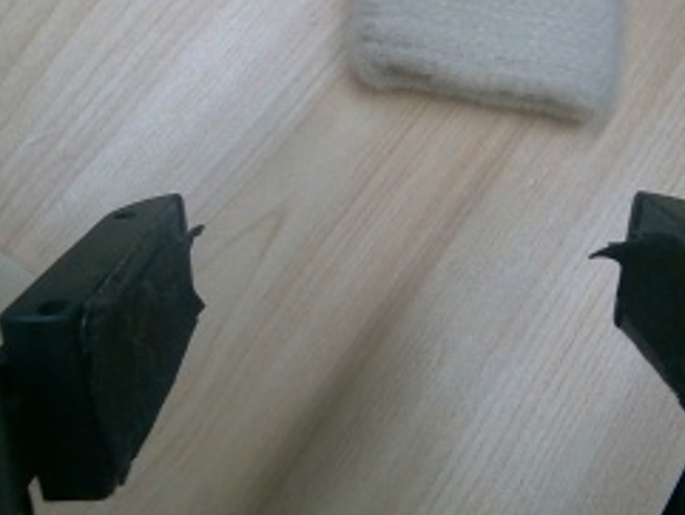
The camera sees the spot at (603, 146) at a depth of 17.5 cm.
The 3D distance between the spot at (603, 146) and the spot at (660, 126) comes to 2.0 cm.
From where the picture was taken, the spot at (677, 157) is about 17.6 cm away.
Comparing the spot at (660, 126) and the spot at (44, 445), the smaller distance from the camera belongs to the spot at (44, 445).
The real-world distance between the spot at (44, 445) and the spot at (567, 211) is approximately 14.2 cm.
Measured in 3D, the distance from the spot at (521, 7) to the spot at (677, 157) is 6.4 cm.
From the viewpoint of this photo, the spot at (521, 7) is 16.6 cm away.
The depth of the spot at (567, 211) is 17.0 cm.
